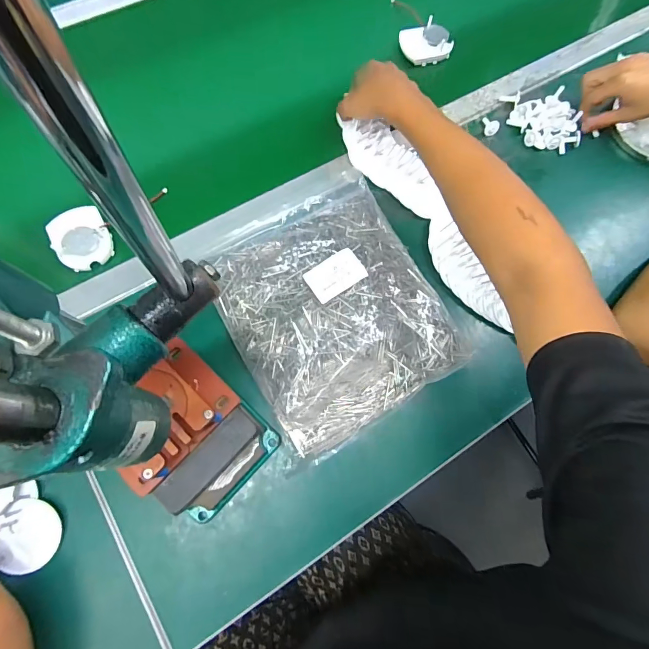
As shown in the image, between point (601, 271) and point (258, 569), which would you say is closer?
point (258, 569)

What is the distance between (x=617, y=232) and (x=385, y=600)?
530 millimetres

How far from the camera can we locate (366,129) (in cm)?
49.9

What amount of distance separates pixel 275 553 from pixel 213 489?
96mm

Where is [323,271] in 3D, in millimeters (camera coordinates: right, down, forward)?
(-1, -56, 412)

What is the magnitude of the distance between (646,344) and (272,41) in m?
0.645

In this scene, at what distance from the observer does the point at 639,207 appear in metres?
0.514

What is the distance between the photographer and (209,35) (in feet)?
1.891

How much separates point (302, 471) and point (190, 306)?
0.817 feet

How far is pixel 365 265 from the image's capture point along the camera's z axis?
0.418 meters

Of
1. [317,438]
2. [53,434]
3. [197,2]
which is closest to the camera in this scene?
[53,434]

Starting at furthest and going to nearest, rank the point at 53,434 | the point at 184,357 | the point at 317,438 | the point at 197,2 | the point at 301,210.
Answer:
the point at 197,2
the point at 301,210
the point at 317,438
the point at 184,357
the point at 53,434

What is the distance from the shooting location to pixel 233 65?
58.8 centimetres

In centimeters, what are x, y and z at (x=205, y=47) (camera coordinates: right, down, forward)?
(-17.5, -40.9, 57.7)

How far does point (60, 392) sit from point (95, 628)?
32.8cm

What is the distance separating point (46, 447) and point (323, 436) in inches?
11.22

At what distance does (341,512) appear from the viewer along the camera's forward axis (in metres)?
0.397

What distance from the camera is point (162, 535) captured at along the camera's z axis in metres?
0.380

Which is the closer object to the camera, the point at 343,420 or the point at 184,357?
the point at 184,357

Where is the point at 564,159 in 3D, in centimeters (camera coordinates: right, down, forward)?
(33.3, -23.0, 53.2)

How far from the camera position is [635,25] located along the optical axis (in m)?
0.602

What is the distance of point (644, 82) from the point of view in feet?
1.507

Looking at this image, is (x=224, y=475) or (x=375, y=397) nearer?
(x=224, y=475)
